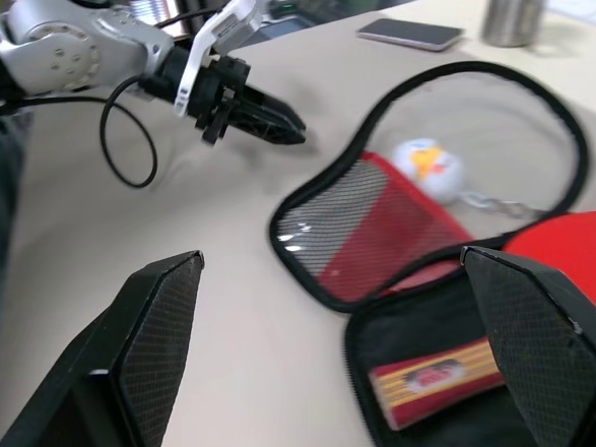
Query: camera to the spot at x=265, y=282 distance pls
Give it in centimetres.
Result: roughly 30.2 cm
Query: Please determine how far apart the spot at x=371, y=220 and the spot at x=381, y=102 are. Give it in centimetres.
Result: roughly 11.9 cm
Query: Distance of the spot at x=171, y=368 from camera < 3 cm?
Result: no
Query: The spot at x=381, y=102 closer than the spot at x=134, y=335?
Result: no
Query: does the spot at x=546, y=412 exceed 10 cm in distance from the camera
Result: no
Query: What's the camera depth reading for the spot at x=467, y=49? Give it in centimetres.
Result: roughly 58.5 cm
